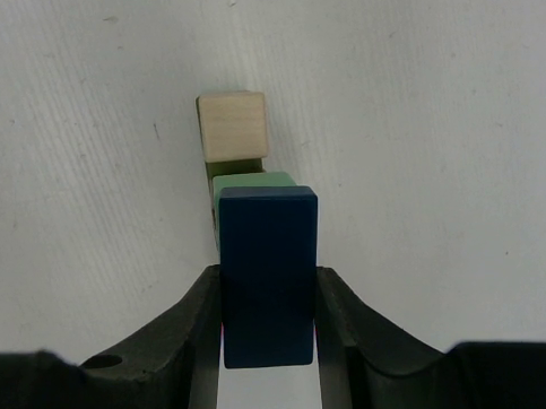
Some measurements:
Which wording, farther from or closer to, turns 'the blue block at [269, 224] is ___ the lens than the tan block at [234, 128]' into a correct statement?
Closer to.
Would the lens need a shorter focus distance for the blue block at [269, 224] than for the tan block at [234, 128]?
Yes.
